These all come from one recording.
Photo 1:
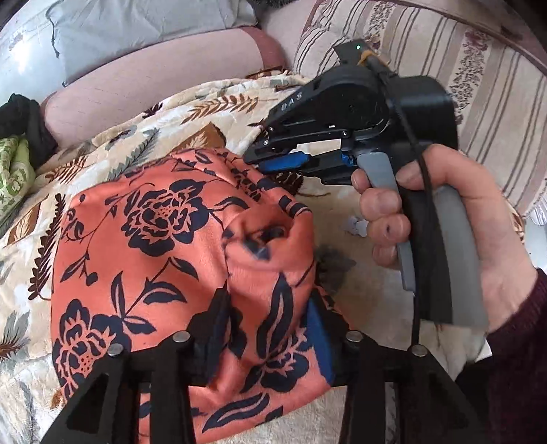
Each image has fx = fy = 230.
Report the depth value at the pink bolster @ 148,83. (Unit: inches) 16.5 in
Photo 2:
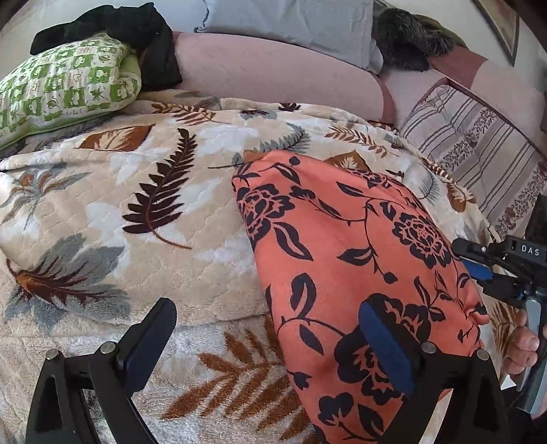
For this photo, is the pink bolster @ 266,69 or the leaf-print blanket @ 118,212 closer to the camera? the leaf-print blanket
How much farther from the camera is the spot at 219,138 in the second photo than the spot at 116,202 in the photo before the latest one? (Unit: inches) 6.7 in
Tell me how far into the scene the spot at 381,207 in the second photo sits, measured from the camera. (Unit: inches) 7.8 in
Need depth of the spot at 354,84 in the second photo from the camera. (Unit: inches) 22.0 in
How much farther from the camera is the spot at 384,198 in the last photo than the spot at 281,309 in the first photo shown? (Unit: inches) 3.9 in
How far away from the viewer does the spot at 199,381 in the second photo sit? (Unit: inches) 4.3 in
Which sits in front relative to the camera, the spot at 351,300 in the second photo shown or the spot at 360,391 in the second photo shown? the spot at 360,391 in the second photo shown
